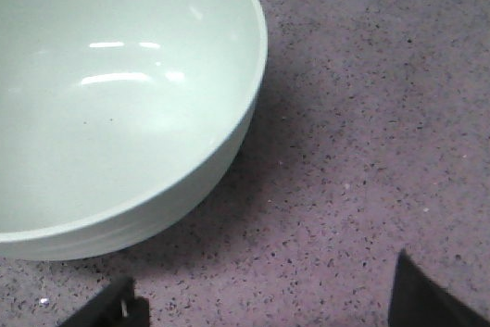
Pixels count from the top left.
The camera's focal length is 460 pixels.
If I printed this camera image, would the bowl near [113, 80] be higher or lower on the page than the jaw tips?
Higher.
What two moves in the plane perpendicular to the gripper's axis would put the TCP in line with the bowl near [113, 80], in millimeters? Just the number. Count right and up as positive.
[-101, 26]
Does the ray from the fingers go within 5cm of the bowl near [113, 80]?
No.
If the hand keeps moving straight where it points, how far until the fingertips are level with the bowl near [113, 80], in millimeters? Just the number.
214
